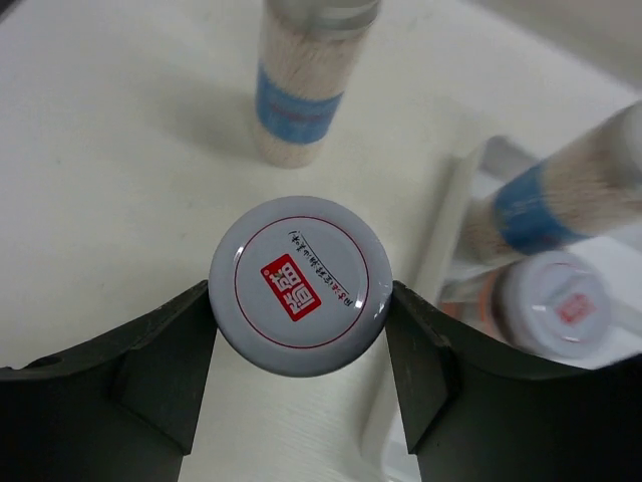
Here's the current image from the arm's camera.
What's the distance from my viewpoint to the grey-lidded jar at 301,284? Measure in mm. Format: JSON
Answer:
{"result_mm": 127}
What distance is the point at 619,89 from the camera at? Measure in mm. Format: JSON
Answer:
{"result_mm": 423}
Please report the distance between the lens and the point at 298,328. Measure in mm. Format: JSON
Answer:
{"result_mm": 123}
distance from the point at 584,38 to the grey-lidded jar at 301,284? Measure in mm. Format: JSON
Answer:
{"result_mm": 495}
